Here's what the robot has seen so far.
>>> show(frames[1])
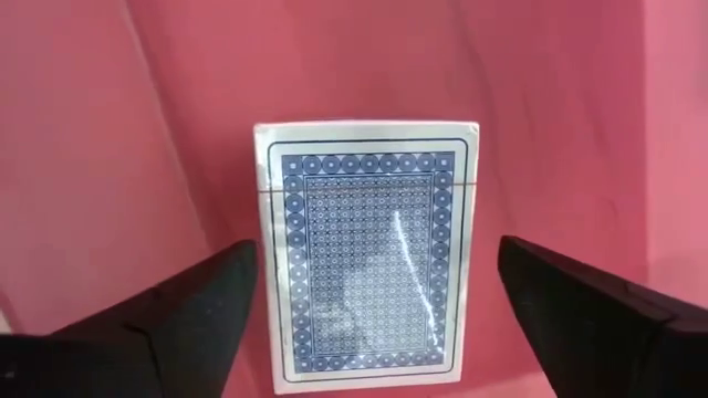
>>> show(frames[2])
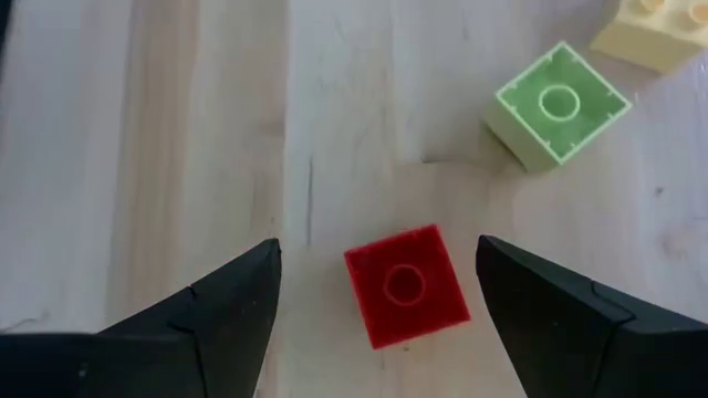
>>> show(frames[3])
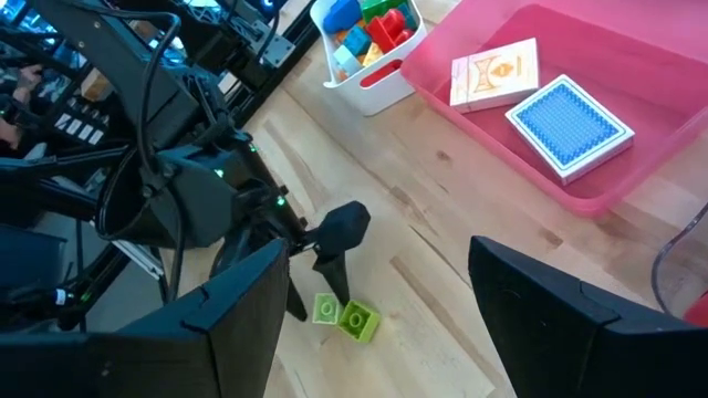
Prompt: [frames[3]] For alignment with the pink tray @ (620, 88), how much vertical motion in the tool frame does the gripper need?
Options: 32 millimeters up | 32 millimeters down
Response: 32 millimeters up

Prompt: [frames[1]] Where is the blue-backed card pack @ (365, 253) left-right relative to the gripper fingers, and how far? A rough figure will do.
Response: 7 millimeters to the left

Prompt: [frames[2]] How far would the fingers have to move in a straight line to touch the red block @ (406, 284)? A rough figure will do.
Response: 12 millimeters

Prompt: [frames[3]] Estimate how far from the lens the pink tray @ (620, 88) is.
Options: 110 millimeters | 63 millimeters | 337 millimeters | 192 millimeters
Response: 337 millimeters

